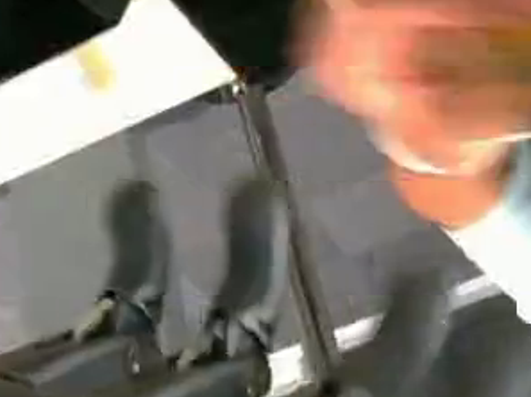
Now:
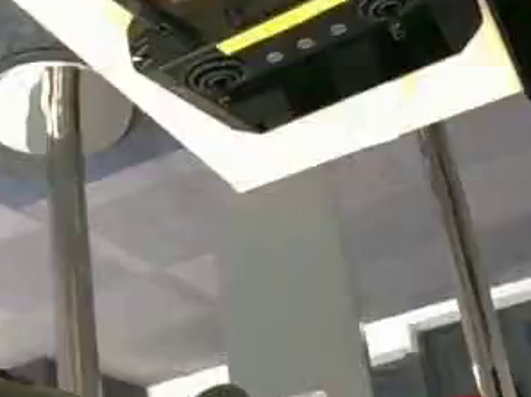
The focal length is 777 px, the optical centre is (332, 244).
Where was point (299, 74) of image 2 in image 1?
out of view
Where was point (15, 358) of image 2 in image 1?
out of view
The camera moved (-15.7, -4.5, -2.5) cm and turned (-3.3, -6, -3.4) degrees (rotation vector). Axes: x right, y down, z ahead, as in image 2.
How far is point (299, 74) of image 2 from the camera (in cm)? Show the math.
In image 1: out of view, so can't triangulate
Depth by eye ≈ 48.5 cm
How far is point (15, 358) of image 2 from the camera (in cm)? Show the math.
In image 1: out of view, so can't triangulate
Depth by eye ≈ 330.6 cm
